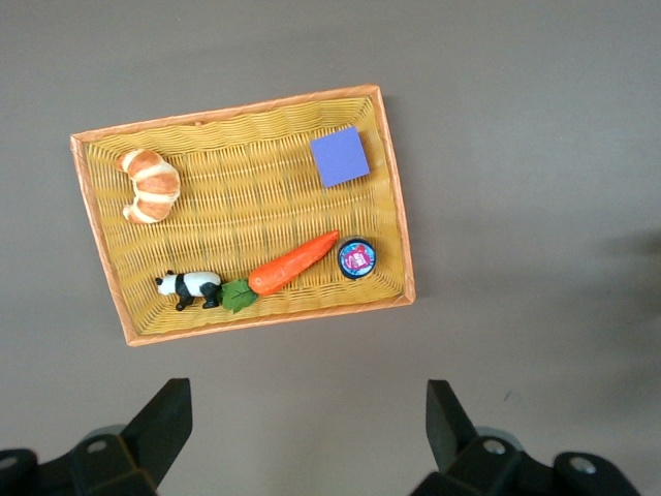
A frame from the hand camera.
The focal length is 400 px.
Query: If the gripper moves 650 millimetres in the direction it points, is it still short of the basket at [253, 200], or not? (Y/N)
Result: N
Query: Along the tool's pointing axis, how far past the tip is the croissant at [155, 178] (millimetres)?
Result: 360 millimetres or so.
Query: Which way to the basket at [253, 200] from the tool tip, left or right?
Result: Looks like left.
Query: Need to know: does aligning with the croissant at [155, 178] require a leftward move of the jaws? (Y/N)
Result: Y
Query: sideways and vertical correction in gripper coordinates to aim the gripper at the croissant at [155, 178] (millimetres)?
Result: It's 220 millimetres to the left and 126 millimetres up.
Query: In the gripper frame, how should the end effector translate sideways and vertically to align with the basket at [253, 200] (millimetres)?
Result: The alignment correction needed for the basket at [253, 200] in gripper coordinates is 104 millimetres to the left and 99 millimetres up.
